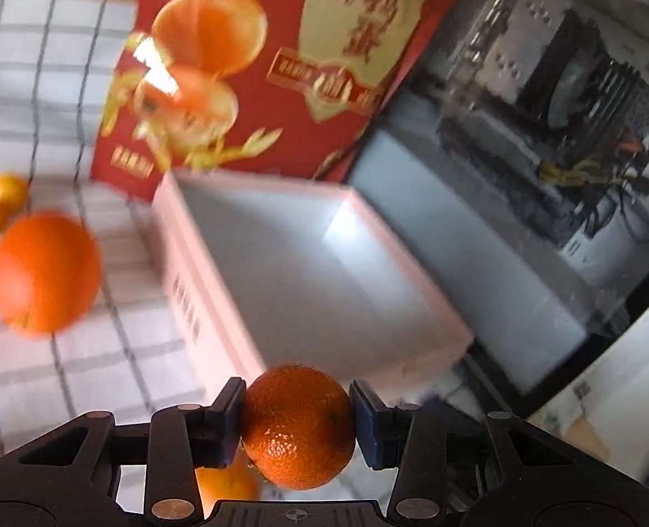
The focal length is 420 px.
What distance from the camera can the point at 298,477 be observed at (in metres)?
0.12

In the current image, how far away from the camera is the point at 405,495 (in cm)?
6.4

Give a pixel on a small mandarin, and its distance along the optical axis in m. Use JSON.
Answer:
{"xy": [297, 425], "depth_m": 0.117}

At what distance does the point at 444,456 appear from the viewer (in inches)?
2.99

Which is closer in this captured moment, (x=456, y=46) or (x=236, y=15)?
(x=236, y=15)

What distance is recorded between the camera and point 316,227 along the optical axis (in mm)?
431

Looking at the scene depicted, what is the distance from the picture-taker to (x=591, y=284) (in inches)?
16.85

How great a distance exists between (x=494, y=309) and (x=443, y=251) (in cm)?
7.9

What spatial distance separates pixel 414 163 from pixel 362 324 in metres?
0.18

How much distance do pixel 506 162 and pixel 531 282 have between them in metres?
0.15

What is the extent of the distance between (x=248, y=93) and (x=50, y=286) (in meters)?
0.22

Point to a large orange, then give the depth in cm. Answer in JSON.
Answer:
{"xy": [46, 272], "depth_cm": 18.7}

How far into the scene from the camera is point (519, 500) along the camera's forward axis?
0.189 ft

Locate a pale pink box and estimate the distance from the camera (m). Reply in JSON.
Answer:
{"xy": [204, 278], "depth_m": 0.240}

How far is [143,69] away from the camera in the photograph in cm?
29.0

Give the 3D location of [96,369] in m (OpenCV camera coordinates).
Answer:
(-0.138, 0.064, 0.219)

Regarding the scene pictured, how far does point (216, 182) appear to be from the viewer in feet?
1.08

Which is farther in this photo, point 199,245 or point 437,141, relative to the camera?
point 437,141

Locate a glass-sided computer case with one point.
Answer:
[571,155]

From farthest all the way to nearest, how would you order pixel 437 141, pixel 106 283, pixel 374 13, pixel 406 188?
1. pixel 437 141
2. pixel 406 188
3. pixel 374 13
4. pixel 106 283

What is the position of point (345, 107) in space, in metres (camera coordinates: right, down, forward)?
(0.021, -0.144, 0.366)

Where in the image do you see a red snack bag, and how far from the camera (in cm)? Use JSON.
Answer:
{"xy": [337, 33], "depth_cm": 31.2}
